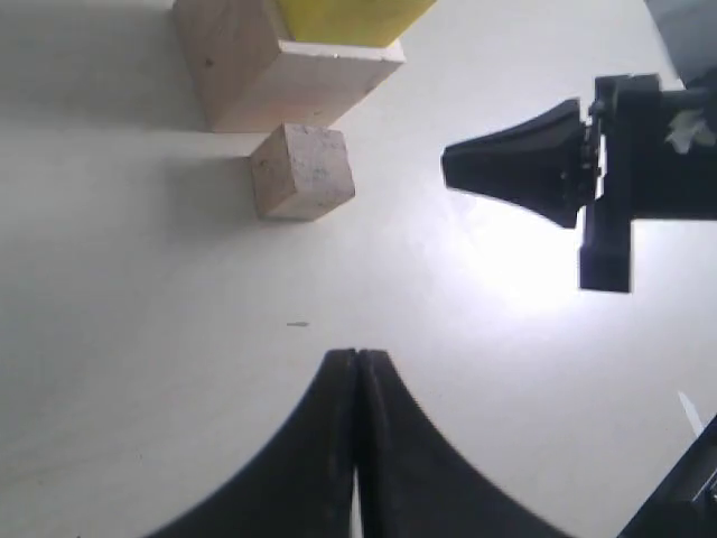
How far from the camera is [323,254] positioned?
31.9 centimetres

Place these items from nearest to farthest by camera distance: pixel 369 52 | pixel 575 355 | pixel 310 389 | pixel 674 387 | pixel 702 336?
1. pixel 310 389
2. pixel 369 52
3. pixel 575 355
4. pixel 674 387
5. pixel 702 336

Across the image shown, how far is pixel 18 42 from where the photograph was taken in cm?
25.5

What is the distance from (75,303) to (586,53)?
1.956ft

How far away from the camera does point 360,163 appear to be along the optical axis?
361 millimetres

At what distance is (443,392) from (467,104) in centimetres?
24.1

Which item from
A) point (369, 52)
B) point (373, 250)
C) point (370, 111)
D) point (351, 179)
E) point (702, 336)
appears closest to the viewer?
point (369, 52)

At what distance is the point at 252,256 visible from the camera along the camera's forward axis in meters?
0.292

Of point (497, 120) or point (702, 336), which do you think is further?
point (702, 336)

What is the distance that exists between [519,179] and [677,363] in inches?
15.06

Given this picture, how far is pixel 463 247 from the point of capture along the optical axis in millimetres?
396

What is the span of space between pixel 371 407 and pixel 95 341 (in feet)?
0.599

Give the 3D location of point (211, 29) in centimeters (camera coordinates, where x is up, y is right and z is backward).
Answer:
(10.9, -7.4, -28.3)

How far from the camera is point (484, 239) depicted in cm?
41.4

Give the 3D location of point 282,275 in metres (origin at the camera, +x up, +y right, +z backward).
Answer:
(-0.017, -0.040, -0.299)

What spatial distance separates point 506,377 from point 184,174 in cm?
24.9

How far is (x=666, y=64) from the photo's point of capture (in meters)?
0.776

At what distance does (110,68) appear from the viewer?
0.912 feet

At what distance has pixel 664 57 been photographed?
0.782m

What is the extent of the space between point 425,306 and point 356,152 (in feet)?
0.360

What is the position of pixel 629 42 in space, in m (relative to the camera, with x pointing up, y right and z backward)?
(0.260, 0.351, -0.719)

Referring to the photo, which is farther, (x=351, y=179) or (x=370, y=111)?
(x=370, y=111)

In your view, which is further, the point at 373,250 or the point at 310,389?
the point at 373,250
